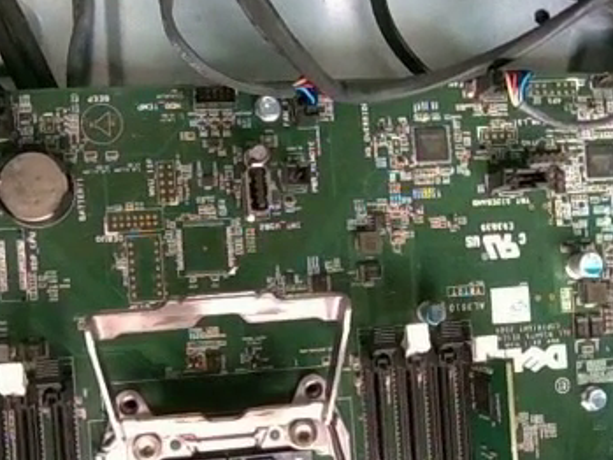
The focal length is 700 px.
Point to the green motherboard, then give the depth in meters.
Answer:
[262,216], 0.215 meters

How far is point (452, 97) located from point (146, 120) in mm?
97

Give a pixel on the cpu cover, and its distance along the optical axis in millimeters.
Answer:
[220, 316], 209 millimeters

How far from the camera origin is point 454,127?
229 millimetres

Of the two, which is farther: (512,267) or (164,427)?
(512,267)

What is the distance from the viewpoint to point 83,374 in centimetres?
20.4

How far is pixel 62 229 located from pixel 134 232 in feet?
0.07

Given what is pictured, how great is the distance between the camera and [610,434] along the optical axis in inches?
8.84

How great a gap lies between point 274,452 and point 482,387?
0.07m

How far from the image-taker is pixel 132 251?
0.21 m

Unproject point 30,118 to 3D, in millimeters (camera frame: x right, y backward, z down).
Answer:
(-82, -210, -33)

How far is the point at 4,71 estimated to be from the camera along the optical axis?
0.23 m

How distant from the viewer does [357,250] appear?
21.9 centimetres

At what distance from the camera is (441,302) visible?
0.22m

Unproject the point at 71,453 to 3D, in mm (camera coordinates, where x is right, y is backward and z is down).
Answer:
(-69, -197, 66)

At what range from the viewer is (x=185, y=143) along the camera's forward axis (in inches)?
8.49

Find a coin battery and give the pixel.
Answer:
(34, 186)

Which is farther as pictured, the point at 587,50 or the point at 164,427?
the point at 587,50

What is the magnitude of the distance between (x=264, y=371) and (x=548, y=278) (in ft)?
0.32

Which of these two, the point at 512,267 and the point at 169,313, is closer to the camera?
the point at 169,313
